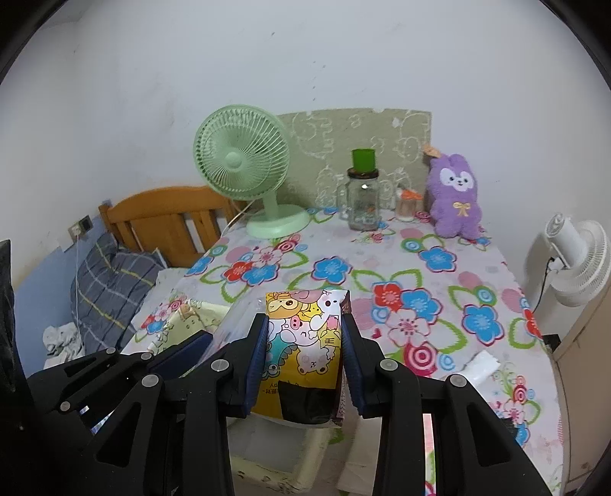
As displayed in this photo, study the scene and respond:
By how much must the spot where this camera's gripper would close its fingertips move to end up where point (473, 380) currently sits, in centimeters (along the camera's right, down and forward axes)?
(20.5, 10.8, 7.3)

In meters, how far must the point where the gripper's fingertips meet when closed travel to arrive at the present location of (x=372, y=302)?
0.256

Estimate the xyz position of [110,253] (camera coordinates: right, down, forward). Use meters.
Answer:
(-1.003, -0.041, 0.915)

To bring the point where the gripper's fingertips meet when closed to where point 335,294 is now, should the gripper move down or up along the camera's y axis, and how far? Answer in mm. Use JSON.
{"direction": "up", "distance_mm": 19}

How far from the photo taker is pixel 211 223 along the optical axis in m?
0.797

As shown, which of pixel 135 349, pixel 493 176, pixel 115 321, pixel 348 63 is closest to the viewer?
pixel 135 349

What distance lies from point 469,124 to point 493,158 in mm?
120

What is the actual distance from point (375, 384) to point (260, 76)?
0.709 metres

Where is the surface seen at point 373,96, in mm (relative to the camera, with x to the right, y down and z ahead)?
(176, -416, 467)

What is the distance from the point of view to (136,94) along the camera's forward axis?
0.555 metres

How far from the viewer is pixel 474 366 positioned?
214mm

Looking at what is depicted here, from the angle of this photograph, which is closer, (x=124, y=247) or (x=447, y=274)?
(x=447, y=274)

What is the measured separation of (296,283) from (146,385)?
0.365 m

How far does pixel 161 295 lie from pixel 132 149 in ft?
2.186

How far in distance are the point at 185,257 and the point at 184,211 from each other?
23.9 centimetres

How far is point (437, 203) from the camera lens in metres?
0.478

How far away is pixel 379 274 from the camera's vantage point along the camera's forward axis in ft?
1.349

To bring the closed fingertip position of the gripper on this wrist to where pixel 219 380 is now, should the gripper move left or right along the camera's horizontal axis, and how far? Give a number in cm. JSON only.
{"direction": "left", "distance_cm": 3.0}

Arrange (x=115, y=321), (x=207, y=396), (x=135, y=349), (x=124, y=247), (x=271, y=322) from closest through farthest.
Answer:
(x=207, y=396)
(x=271, y=322)
(x=135, y=349)
(x=115, y=321)
(x=124, y=247)

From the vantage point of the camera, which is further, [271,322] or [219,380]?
[271,322]

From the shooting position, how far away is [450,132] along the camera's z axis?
0.458 m

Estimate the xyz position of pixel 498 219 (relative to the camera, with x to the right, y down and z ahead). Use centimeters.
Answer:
(60.2, -13.1, 53.3)

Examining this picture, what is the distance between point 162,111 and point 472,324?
1037mm

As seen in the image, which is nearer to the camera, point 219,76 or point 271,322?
point 271,322

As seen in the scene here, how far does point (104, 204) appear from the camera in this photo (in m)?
0.934

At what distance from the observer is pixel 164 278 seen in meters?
0.686

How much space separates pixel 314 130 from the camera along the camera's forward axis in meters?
0.563
